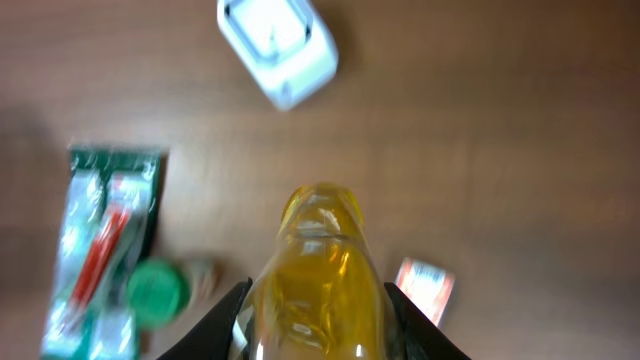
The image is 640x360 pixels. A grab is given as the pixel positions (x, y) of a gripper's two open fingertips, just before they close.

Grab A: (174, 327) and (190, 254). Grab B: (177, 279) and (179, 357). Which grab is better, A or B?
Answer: A

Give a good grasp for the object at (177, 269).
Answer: [[157, 251], [182, 324]]

